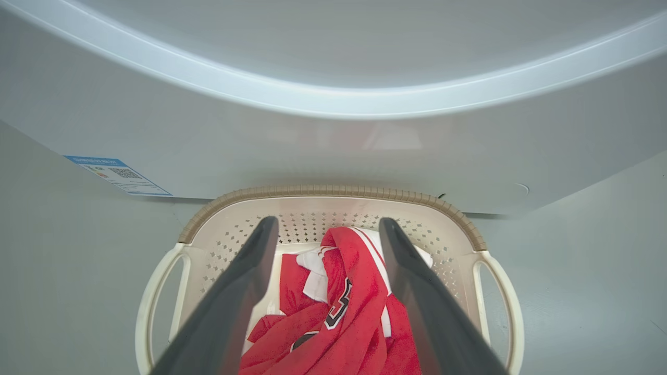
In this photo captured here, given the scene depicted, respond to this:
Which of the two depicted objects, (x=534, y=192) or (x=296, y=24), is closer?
(x=296, y=24)

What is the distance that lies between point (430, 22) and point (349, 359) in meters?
0.280

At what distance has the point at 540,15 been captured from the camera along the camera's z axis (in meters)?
0.128

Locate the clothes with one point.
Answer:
[355,292]

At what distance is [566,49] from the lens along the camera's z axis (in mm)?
134

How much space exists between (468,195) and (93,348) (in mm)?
478

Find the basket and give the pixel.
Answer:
(334,191)

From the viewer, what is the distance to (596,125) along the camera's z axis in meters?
0.181

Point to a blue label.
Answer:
(118,174)

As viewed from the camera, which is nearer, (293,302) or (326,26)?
(326,26)

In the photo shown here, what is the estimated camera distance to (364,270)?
27.3 centimetres

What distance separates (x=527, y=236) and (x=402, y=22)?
457 mm

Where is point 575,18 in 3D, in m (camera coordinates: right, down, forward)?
(0.126, -0.095, 0.124)

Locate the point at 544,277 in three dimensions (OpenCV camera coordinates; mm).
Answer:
(361, 134, 427)

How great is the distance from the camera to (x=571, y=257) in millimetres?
451

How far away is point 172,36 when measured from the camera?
0.494ft

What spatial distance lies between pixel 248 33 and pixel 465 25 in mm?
126

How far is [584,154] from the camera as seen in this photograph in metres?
0.223

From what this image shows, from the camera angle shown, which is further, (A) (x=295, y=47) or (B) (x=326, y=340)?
(B) (x=326, y=340)

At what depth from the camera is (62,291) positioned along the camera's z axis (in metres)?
0.286
